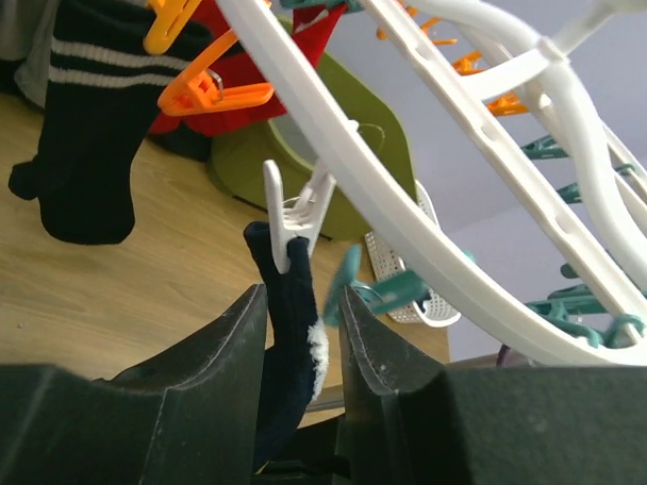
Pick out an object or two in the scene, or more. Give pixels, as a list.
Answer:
- white peg [296, 213]
- navy sock [288, 335]

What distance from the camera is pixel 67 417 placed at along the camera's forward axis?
1.41 inches

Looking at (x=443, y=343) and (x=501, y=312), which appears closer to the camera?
(x=501, y=312)

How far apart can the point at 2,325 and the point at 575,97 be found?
512mm

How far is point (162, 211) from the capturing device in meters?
0.565

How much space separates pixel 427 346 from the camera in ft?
3.170

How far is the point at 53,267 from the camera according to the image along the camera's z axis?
441 mm

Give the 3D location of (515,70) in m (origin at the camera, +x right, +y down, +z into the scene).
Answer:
(0.116, -0.104, 0.251)

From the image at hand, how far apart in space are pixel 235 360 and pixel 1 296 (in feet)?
1.400

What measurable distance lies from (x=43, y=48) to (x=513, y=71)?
0.420m

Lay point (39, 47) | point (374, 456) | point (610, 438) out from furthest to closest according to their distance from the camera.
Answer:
point (39, 47)
point (374, 456)
point (610, 438)

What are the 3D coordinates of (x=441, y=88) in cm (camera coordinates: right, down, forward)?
(6.3, -8.2, 22.3)

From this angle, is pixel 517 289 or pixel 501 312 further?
pixel 517 289

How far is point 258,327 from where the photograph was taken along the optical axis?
12.5cm

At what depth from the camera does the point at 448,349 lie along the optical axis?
40.97 inches

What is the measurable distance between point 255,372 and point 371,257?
785 millimetres

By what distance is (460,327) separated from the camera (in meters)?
1.076

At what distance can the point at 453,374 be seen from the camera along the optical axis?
3.6 centimetres
